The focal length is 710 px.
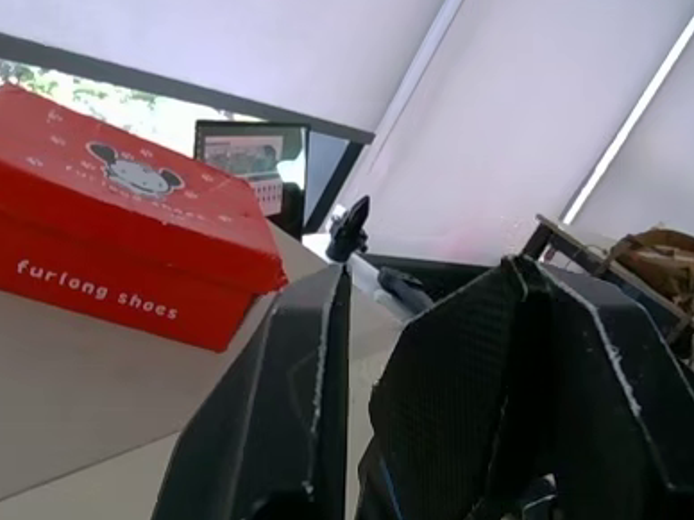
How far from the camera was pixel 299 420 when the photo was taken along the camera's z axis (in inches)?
2.56

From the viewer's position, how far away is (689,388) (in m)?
0.066

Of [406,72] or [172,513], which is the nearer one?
[172,513]

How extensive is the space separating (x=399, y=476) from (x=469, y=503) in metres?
0.018

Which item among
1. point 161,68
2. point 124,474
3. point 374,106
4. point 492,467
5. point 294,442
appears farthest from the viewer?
point 374,106

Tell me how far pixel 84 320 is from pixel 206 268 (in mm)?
87

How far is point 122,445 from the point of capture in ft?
1.286

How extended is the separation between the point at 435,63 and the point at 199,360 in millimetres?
1072

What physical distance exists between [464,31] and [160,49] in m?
0.700

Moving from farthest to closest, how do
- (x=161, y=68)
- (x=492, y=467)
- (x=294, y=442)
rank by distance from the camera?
(x=161, y=68), (x=492, y=467), (x=294, y=442)

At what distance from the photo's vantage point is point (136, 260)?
1.527 feet

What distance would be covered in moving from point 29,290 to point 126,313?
61mm

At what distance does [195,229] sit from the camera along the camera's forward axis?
0.471 metres

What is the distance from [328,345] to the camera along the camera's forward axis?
73mm

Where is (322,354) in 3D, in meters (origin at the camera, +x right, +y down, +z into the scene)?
(-0.002, 0.010, 0.072)

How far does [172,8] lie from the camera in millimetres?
942

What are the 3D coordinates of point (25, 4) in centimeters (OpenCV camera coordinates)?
(-36.1, -28.8, 79.8)

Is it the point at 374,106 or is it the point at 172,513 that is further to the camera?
the point at 374,106

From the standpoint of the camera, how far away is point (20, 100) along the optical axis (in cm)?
52.7

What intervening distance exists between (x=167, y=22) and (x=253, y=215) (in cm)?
51.1

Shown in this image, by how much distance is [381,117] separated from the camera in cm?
141.9

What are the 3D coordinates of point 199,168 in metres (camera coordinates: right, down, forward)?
(-0.124, -0.077, 0.596)
